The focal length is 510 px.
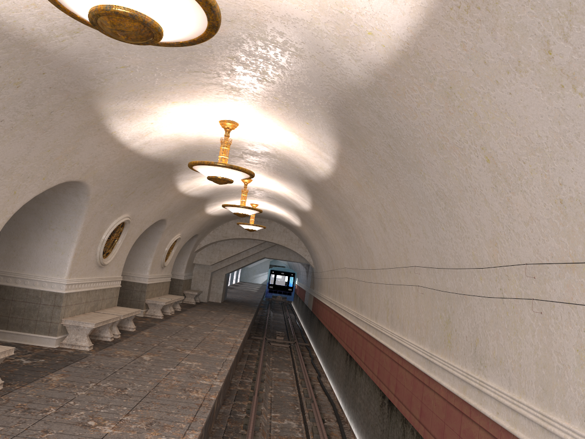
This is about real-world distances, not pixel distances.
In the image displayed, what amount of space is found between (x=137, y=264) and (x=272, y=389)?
18.2 feet

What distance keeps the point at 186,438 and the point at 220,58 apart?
405 centimetres

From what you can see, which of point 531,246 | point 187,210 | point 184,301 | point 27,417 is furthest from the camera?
point 184,301

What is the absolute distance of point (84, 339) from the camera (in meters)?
9.23

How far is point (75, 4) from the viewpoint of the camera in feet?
8.97

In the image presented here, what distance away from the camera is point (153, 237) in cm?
1494

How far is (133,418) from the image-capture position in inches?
229

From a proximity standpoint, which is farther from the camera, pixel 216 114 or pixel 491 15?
pixel 216 114

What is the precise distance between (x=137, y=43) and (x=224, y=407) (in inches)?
350

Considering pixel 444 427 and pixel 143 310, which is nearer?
pixel 444 427

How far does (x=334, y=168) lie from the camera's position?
7.53m

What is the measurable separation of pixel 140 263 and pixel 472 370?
12.3 metres

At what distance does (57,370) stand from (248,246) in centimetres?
1534

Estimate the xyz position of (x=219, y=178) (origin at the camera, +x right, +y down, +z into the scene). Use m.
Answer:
(-1.07, -0.60, 7.41)

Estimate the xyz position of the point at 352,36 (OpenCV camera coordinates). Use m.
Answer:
(0.45, -1.37, 3.81)

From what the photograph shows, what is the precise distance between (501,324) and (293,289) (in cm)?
3476

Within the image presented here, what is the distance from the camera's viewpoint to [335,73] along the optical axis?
459cm

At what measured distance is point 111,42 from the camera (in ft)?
16.0

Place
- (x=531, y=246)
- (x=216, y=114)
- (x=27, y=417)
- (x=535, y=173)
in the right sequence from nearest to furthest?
(x=535, y=173), (x=531, y=246), (x=27, y=417), (x=216, y=114)

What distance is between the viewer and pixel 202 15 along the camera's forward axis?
2.79 m

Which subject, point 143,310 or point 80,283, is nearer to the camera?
point 80,283

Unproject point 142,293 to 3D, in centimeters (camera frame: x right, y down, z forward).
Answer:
(-446, 220, 1508)

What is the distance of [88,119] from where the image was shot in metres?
6.38
